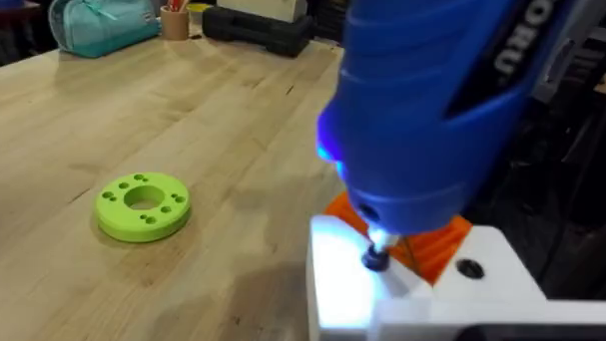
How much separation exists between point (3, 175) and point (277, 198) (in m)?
0.288

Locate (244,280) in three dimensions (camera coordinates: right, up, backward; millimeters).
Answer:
(-52, -98, -321)

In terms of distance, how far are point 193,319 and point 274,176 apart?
206 mm

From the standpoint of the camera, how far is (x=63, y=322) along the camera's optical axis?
265 mm

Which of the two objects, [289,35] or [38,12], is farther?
[38,12]

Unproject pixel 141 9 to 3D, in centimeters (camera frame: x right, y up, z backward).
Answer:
(-32.0, 31.9, -71.3)

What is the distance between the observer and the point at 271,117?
576 mm

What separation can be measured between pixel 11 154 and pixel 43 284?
0.203 meters

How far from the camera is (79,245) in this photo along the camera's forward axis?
32.1 cm

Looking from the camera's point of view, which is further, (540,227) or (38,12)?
(540,227)

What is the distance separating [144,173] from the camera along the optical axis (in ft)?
1.258

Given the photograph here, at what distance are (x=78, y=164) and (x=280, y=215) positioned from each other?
0.239 meters

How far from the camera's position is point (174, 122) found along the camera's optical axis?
51.4cm

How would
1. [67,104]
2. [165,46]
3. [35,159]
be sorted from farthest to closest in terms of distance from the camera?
1. [165,46]
2. [67,104]
3. [35,159]

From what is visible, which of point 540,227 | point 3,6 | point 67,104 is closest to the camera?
point 67,104

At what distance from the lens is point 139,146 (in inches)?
17.91

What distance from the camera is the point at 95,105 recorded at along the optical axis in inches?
20.30

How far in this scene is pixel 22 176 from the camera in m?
0.378

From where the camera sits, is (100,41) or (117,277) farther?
(100,41)

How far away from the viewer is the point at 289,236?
0.373 metres

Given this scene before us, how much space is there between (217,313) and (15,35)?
2362 millimetres

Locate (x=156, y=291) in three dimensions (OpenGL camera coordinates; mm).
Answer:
(-121, -100, -298)

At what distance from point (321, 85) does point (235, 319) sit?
0.517 meters
